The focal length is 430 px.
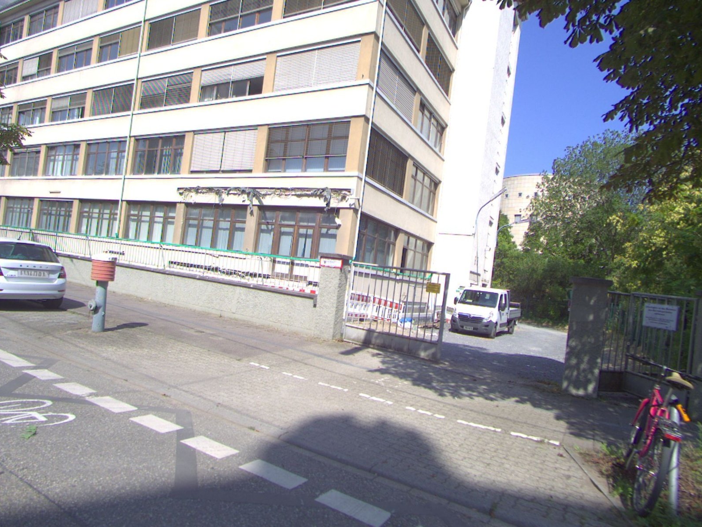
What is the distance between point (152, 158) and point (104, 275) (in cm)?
2976

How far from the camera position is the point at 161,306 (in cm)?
1203

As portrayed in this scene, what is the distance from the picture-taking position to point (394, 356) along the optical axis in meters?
9.04

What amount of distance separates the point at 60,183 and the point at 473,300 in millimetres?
31670

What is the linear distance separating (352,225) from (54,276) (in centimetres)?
1296

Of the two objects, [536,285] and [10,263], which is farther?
[536,285]

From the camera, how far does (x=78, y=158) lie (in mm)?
32034

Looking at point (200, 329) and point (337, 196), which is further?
point (337, 196)

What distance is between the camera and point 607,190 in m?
6.40

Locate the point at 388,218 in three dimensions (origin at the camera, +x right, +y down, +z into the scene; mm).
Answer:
(2000, -2359, 23507)

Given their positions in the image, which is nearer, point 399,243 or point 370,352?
point 370,352

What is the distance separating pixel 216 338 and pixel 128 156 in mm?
25470

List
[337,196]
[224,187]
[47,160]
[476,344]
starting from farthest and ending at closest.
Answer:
[47,160] → [224,187] → [337,196] → [476,344]

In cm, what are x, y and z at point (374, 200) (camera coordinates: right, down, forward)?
(117, -304, 2188)

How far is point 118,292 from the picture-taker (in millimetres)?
13684

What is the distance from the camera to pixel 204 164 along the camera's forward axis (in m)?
25.5

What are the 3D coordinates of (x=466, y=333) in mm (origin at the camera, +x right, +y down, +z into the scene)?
(5536, 3244, 20897)

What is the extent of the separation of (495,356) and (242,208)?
16794 millimetres

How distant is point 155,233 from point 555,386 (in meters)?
26.2

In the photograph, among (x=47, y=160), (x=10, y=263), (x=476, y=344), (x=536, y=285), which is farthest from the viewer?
(x=536, y=285)

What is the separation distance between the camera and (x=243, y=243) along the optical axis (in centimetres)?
2391

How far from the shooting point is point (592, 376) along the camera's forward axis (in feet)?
23.6

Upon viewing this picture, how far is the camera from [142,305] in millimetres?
11870
